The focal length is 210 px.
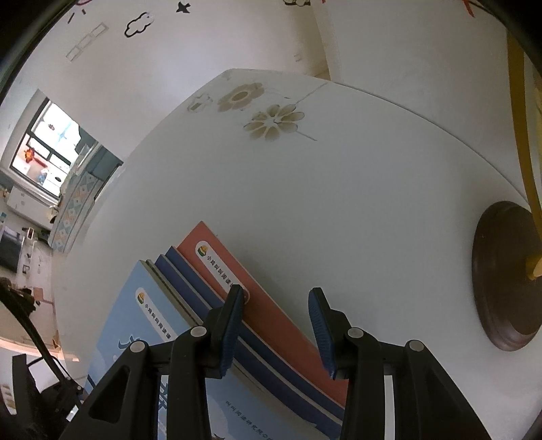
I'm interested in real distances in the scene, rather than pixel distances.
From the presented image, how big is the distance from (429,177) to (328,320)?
16.2 centimetres

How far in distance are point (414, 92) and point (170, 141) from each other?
1.175 feet

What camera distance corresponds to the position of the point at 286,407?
86 millimetres

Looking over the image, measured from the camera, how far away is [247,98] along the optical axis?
10.73 inches

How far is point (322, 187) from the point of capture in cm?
17.7

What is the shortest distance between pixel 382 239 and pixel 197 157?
238 mm

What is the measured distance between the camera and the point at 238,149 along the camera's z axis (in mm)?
229

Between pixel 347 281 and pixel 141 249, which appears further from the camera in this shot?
pixel 141 249

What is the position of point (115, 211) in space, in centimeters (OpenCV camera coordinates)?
(-27.7, -5.0, 28.6)

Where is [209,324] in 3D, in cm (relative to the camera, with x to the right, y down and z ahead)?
(-2.9, 3.9, 8.6)

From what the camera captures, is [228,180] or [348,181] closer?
[348,181]

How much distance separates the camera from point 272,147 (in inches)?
8.39

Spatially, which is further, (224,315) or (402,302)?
(402,302)

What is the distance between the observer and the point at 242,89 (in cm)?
29.2

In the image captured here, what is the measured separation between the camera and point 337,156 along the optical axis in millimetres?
184

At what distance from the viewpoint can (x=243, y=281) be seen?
0.130 m

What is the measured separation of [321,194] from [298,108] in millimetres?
138
